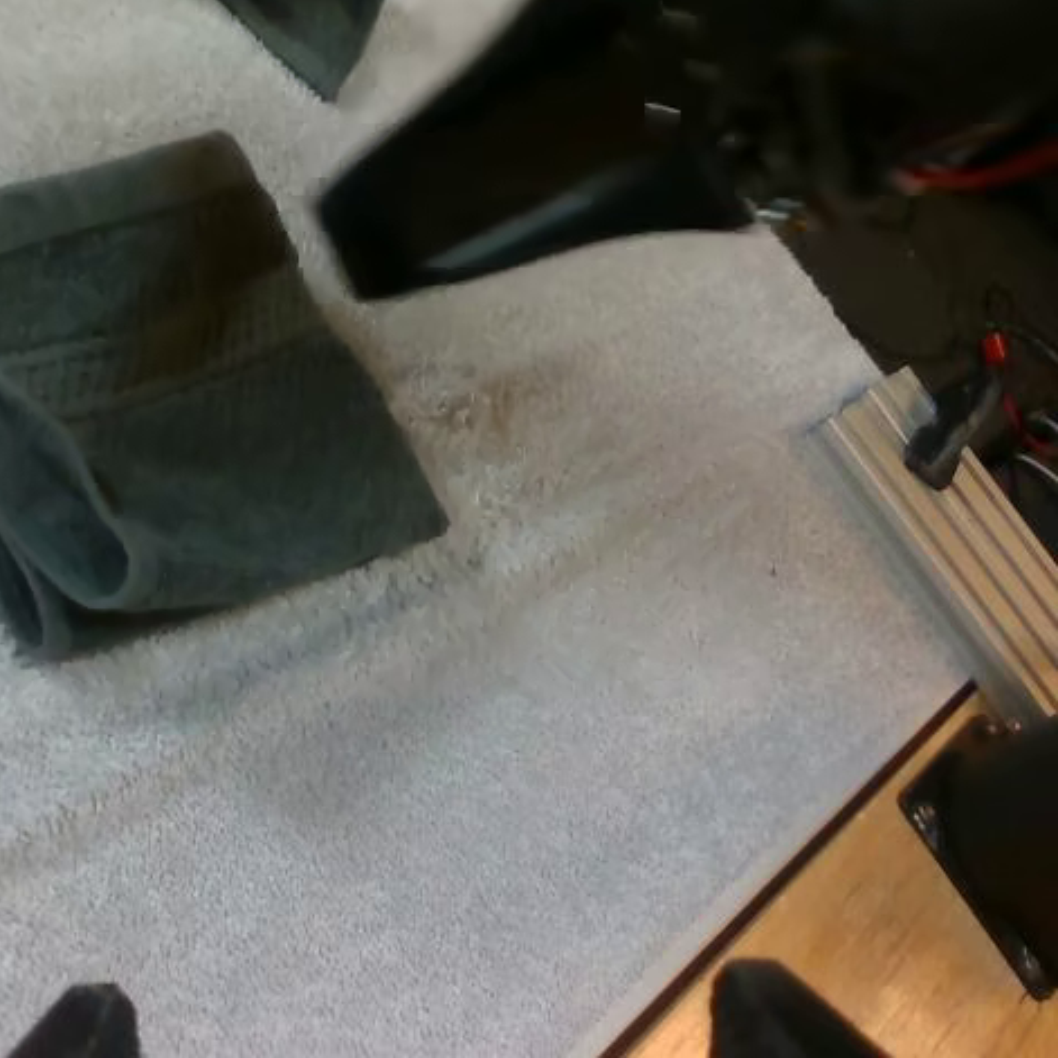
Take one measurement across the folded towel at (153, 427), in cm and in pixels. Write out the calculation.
True span ≈ 14.5 cm
Opposite edges: (25, 183), (246, 603)
Apparent span = √((246 - 25)² + (603 - 183)²) = 475 px
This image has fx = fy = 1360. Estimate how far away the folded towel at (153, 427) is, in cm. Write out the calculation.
Distance = focal length · true span / apparent span = 1360 · 14.5 / 475 = 41.5 cm
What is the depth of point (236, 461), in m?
0.43
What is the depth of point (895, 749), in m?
0.56
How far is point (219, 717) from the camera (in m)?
0.40
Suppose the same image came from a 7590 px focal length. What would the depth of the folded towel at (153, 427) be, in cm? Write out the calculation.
Distance = focal length · true span / apparent span = 7590 · 14.5 / 475 = 231.7 cm
